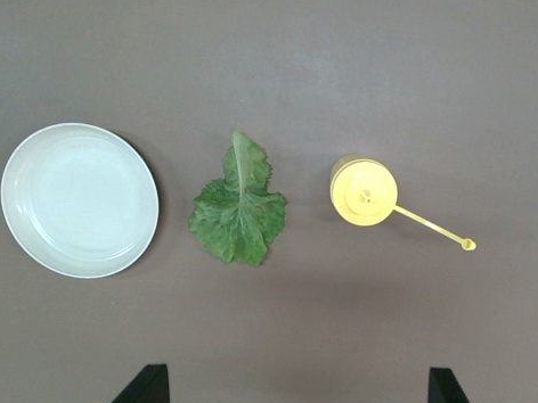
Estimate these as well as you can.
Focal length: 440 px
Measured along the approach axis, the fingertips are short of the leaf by 405 millimeters.
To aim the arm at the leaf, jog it 107 millimeters to the left and 12 millimeters up.
